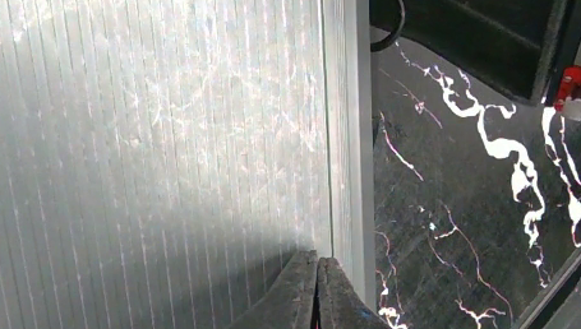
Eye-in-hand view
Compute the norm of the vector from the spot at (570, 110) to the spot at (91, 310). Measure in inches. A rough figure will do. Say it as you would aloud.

Six inches

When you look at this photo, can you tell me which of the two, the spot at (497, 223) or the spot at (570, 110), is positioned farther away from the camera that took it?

The spot at (497, 223)

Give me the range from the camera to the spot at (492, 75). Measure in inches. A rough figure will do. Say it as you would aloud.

Seven inches

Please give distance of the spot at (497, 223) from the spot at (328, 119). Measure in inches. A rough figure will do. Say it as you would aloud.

Eight inches

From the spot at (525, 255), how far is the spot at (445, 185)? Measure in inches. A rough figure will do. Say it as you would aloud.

Three inches

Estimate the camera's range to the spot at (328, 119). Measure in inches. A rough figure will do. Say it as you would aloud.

Six inches

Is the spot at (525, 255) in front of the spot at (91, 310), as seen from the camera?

No

